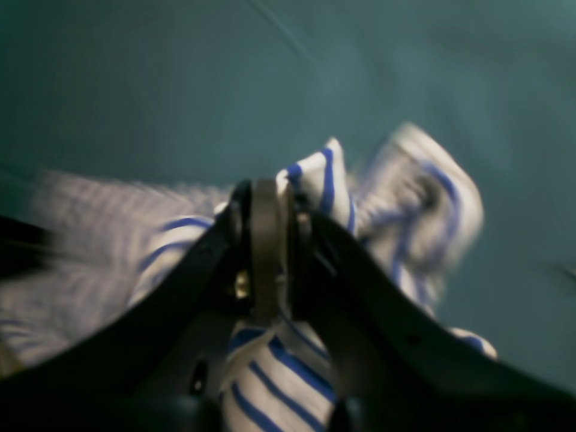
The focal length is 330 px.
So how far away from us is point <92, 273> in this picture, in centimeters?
Estimated at 27 cm.
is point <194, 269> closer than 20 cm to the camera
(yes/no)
yes
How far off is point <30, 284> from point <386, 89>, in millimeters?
roughly 336 mm
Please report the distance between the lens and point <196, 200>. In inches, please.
The camera is 11 in from point <196, 200>.
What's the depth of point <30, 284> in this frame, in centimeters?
28 cm from the camera.
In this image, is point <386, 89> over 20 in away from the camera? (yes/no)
no
